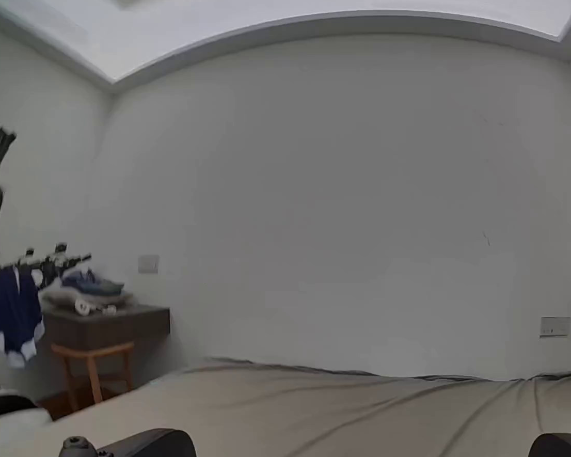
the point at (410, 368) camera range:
1106 mm
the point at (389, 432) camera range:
627 mm
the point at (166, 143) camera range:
1799 mm
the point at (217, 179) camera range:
1605 mm
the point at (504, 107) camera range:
1150 mm
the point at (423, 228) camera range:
1199 mm
